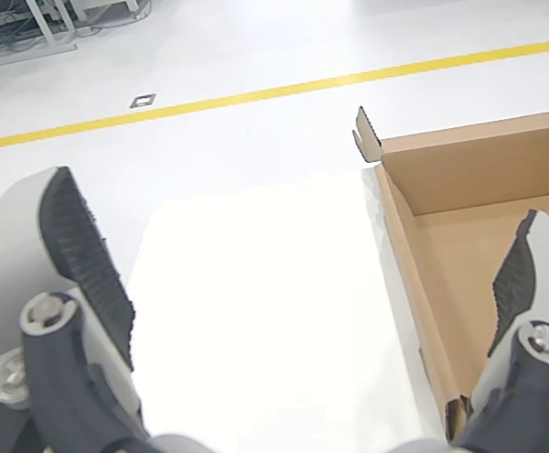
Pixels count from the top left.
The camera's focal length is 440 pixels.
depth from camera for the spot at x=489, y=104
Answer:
1.656 m
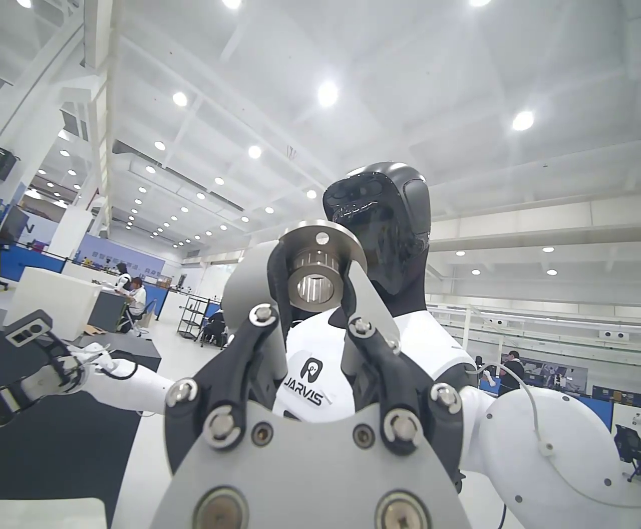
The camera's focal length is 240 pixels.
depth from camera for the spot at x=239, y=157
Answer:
5.370 m
